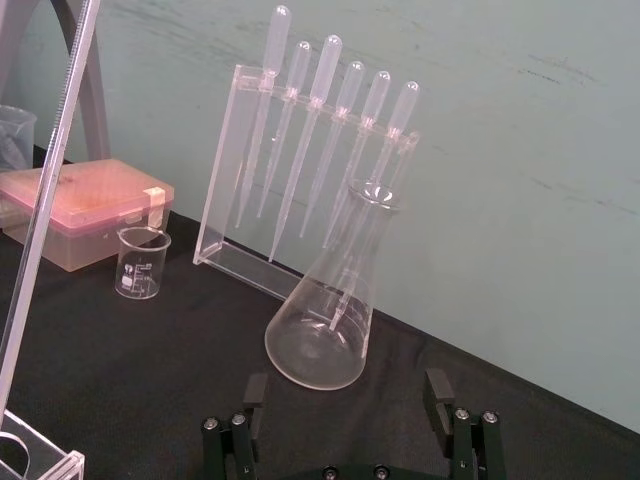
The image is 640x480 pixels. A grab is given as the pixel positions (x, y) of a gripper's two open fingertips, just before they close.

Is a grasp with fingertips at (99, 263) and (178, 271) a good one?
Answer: Yes

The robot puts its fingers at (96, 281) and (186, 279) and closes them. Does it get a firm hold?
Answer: Yes

